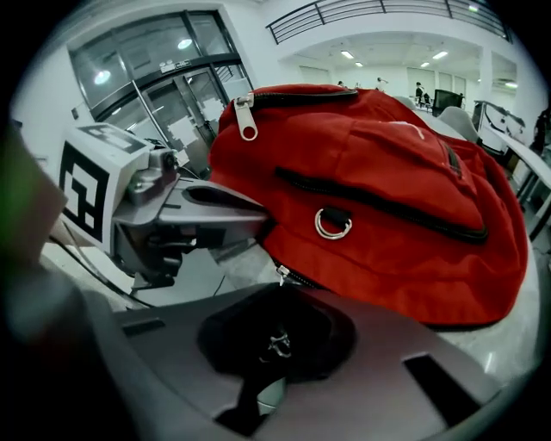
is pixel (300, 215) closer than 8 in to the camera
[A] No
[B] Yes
B
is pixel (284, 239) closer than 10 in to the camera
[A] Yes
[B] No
A
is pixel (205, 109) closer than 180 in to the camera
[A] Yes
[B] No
A
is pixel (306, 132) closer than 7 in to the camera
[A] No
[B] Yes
B
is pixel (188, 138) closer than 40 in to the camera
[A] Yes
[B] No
B
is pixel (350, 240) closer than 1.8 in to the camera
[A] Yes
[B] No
B
